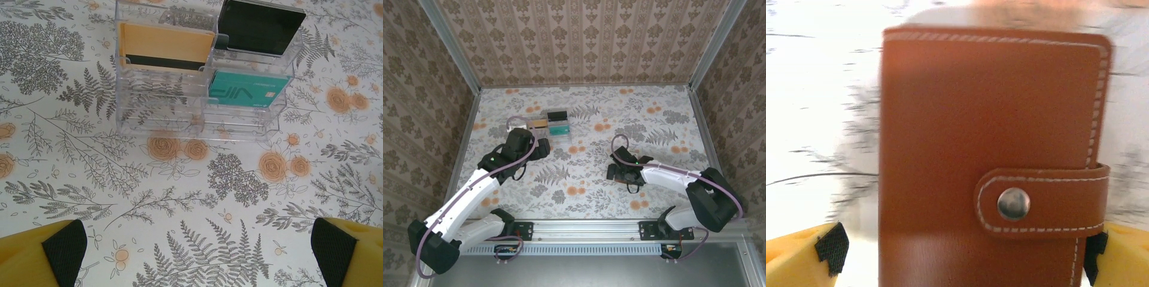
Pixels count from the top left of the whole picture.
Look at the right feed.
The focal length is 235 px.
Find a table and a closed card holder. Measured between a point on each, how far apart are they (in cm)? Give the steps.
Table: at (820, 120), depth ≈ 9.9 cm
Closed card holder: at (987, 137), depth ≈ 6.7 cm
Offset across the image ≈ 6.8 cm
Depth offset = 9.9 - 6.7 = 3.2 cm
Total distance = √(offset across the image² + depth offset²) = √(6.8² + 3.2²) = 7.5 cm
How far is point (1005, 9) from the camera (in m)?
0.086
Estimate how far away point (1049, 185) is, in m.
0.067
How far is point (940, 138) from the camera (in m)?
0.067
